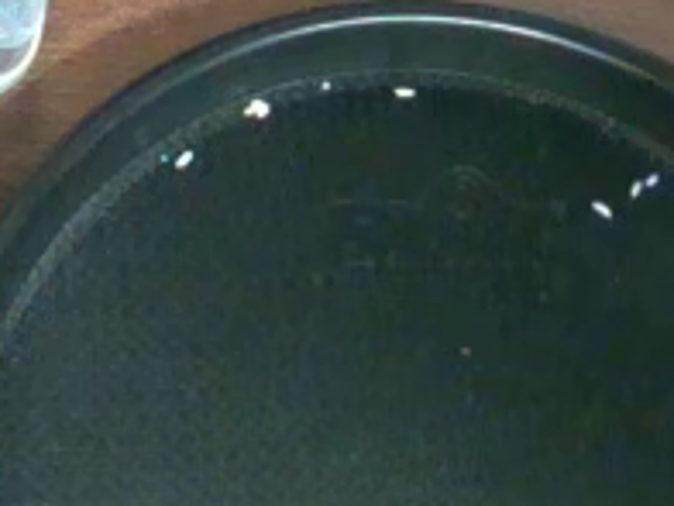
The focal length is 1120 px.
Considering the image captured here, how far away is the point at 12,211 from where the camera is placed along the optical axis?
316 mm

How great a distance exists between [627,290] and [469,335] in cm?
6.3

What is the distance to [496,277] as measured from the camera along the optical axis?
15.27 inches

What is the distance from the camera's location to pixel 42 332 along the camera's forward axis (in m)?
0.322

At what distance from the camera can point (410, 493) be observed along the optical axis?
350 millimetres

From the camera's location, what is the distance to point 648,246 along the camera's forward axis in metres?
0.414

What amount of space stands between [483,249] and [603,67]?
0.076 meters

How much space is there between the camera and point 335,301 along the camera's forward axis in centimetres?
36.3

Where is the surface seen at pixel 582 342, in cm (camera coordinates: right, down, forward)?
(7.9, 3.1, 39.2)

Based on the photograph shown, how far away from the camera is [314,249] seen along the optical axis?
36.6 cm

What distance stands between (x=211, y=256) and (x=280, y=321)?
0.030 meters

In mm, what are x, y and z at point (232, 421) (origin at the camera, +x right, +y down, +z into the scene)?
(-32, 51, 336)

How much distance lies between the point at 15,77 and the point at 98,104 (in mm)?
32

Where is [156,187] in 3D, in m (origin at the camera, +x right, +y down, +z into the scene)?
(-0.057, -0.021, 0.352)

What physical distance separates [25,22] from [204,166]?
71 mm

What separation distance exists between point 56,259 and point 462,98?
155mm

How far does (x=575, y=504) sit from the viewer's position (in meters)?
0.371

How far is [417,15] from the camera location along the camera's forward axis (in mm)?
387
